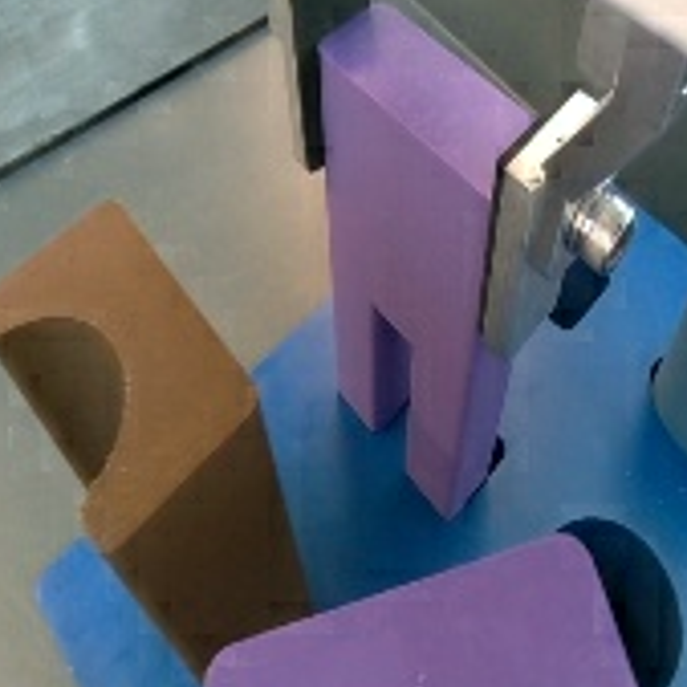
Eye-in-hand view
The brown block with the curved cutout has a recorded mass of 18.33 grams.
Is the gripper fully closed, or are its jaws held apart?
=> The gripper's jaws are held apart by an object gripped between them.
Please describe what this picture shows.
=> A gripper holds a purple block with a notch at its lower end above a blue surface, with a brown block that has a curved cutout and another purple object nearby.
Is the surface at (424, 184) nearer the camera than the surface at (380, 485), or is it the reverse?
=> surface at (424, 184)
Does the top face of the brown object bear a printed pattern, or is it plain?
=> The top face of the brown object is plain, with no printed pattern.
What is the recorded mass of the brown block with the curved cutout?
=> The recorded mass of the brown block is 18.33 grams.
